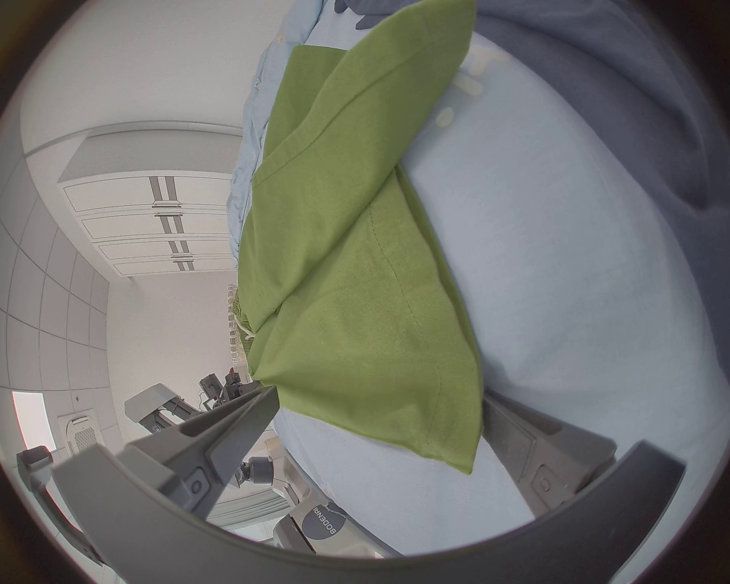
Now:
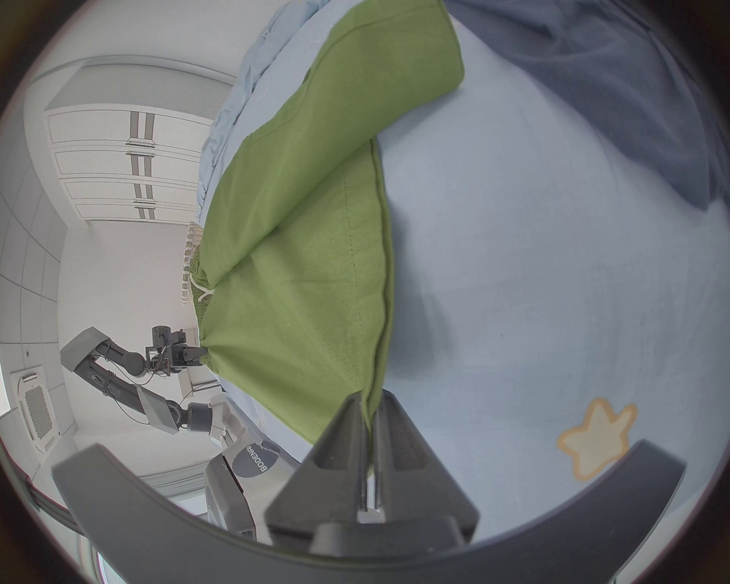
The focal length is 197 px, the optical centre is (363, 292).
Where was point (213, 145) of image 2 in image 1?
[235, 201]
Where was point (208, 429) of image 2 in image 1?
[270, 481]
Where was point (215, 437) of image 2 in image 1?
[277, 488]
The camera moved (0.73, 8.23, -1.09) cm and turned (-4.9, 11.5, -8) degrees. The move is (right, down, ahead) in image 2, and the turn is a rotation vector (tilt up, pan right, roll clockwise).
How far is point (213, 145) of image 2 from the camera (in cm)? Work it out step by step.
Same point in image 1: (235, 201)
Lens distortion: too large to triangulate
Depth by eye ~ 60.7 cm
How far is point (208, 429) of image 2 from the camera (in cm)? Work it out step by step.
Same point in image 1: (270, 481)
Lens distortion: too large to triangulate
Depth by eye ~ 35.7 cm
